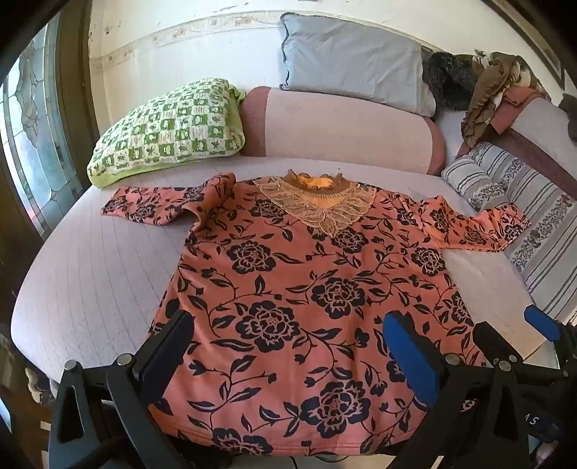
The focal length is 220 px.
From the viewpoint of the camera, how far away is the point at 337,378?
0.778ft

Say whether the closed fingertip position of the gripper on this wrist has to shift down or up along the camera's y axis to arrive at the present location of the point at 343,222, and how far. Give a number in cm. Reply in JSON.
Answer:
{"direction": "up", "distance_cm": 9.3}

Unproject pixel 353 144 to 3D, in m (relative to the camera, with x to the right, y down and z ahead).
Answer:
(0.251, -0.405, 0.773)

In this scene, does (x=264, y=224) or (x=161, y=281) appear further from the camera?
(x=264, y=224)

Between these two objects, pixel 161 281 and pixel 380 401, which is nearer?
pixel 380 401

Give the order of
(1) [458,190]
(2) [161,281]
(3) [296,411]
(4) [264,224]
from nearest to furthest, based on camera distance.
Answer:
(3) [296,411]
(2) [161,281]
(4) [264,224]
(1) [458,190]

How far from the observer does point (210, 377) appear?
22.7 centimetres

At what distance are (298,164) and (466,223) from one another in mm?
593

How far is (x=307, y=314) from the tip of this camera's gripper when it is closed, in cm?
18.0

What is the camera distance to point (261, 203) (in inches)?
20.27

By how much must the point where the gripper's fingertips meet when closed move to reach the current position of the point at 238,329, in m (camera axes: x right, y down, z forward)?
(-0.066, 0.072, 0.147)

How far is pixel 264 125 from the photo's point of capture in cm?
73.7

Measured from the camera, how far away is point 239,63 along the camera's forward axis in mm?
787

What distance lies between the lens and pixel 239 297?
31.4 centimetres

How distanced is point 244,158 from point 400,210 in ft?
1.73

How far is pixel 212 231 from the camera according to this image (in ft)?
1.39

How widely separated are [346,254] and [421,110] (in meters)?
0.94

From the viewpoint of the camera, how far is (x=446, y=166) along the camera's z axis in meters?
0.81

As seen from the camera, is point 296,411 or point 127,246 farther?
point 127,246

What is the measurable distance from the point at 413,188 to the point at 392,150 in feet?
0.78

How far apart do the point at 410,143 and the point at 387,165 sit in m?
0.16

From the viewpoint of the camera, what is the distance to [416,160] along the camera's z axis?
31.54 inches

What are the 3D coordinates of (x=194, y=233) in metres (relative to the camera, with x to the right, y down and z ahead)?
(-0.182, -0.029, 0.404)

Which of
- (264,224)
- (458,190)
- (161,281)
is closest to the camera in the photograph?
(161,281)

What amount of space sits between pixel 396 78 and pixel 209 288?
1.07 m

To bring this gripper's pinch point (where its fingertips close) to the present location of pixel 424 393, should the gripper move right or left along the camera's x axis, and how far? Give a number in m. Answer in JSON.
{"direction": "right", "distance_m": 0.052}

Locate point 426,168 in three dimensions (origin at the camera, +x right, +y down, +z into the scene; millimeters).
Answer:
(620, -361, 817)
